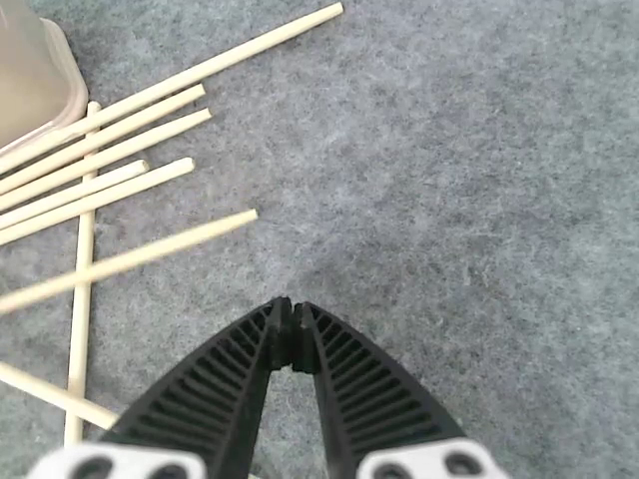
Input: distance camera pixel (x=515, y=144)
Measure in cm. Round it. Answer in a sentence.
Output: I'd estimate 17 centimeters.
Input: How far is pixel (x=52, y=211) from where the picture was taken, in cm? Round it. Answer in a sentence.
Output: I'd say 18 centimeters.
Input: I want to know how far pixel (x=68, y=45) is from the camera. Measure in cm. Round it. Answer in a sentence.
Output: It's 21 centimeters away.
